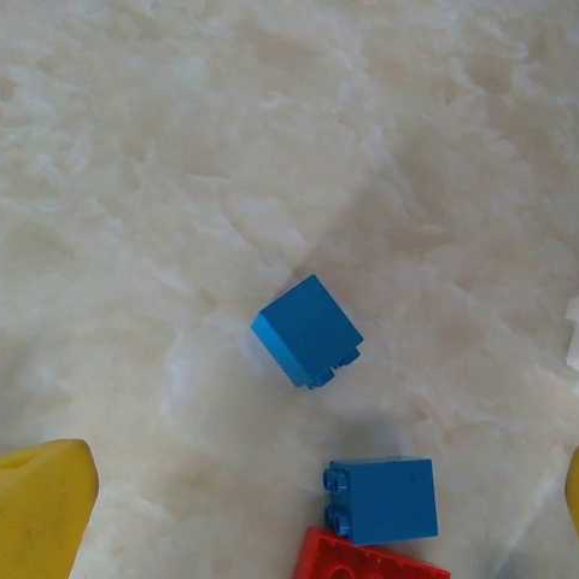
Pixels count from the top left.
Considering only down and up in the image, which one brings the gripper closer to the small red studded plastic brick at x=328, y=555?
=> Down.
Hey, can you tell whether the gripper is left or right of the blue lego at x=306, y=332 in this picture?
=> Right.
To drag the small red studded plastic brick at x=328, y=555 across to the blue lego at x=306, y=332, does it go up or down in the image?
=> Up.
